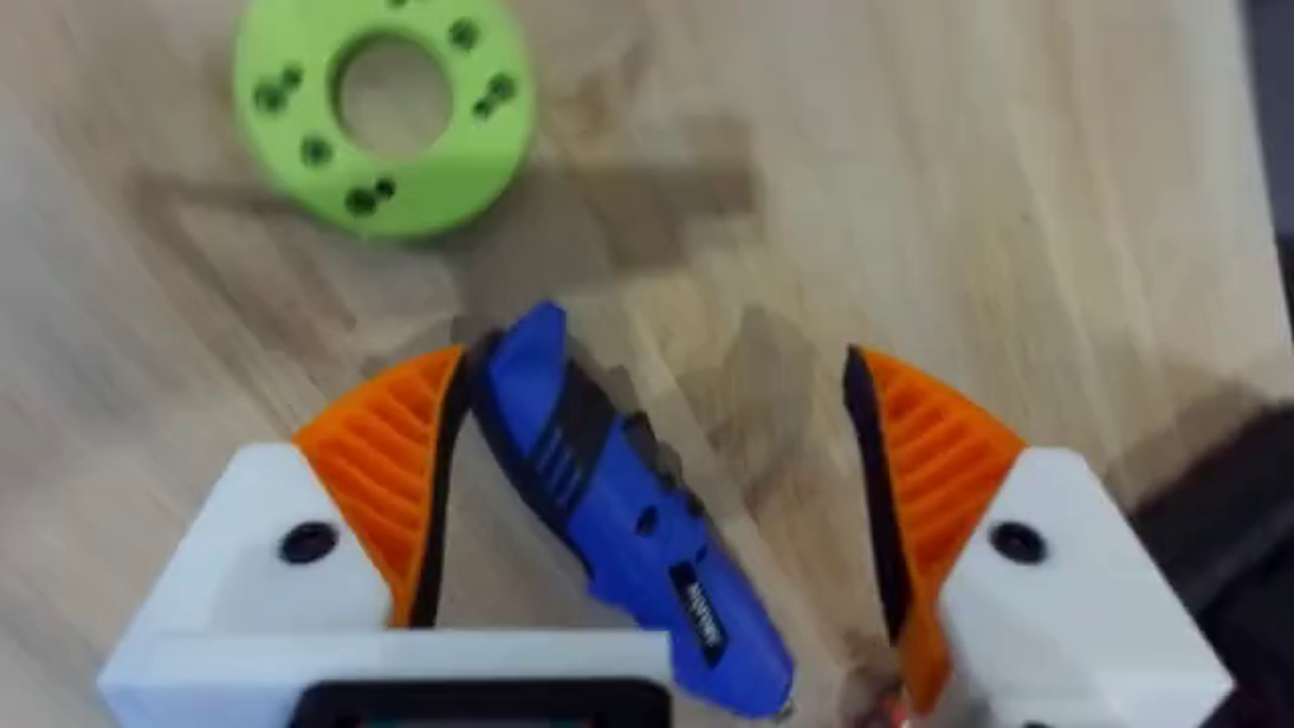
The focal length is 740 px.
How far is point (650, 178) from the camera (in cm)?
28.1
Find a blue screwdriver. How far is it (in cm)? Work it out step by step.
Location: (615, 514)
Endpoints: (582, 564), (686, 487)
Apparent span = √((686 - 582)² + (564 - 487)²) = 129 px
Physical span ≈ 4.9 cm
Distance = focal length × physical span / apparent span = 740 × 4.9 / 129 = 28.1 cm
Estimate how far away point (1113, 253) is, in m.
0.354
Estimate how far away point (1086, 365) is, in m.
0.365
